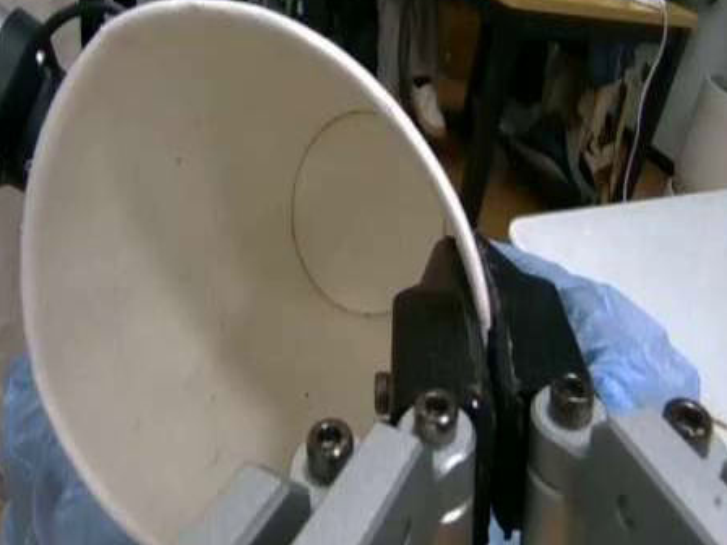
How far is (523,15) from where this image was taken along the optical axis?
1.24 meters

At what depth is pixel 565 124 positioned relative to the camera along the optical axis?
203.0cm

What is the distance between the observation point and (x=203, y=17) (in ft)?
0.43

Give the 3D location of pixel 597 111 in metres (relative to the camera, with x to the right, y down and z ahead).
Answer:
(1.012, -0.522, 2.166)

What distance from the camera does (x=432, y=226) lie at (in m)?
0.15

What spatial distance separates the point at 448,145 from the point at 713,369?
2113 mm

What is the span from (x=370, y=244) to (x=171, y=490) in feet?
0.27

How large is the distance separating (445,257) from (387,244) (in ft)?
0.14

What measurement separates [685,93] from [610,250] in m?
2.65

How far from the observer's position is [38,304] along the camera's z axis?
14.9 centimetres

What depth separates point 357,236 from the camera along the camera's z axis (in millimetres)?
169

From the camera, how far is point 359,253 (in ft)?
0.56

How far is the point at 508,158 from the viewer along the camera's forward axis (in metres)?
2.38

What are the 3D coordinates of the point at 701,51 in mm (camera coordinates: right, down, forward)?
(1716, -842, 2490)

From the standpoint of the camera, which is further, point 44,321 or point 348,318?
point 348,318

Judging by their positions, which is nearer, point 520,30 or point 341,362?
point 341,362

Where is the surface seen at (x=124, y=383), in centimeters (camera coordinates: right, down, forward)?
(-7.1, 2.5, 16.4)

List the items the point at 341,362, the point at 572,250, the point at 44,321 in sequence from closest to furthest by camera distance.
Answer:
1. the point at 44,321
2. the point at 341,362
3. the point at 572,250

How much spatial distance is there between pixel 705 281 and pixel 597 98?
195.4 centimetres

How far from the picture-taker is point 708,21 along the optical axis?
8.016 feet

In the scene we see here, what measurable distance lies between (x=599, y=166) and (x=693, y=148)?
396mm

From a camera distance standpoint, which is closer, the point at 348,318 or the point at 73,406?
the point at 73,406

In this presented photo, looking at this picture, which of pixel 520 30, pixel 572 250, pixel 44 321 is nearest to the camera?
pixel 44 321
